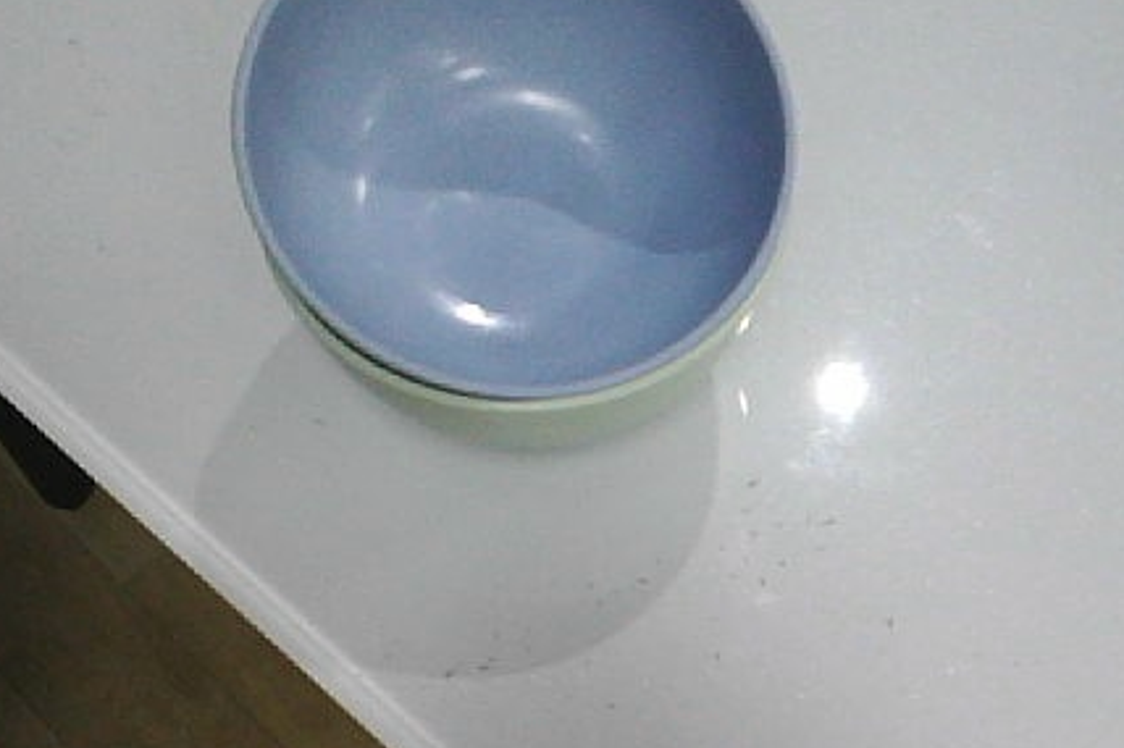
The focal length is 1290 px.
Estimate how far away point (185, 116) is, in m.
0.410
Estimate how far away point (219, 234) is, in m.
0.392
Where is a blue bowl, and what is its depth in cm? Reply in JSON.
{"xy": [516, 166], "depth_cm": 37.1}
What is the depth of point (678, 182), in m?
0.359
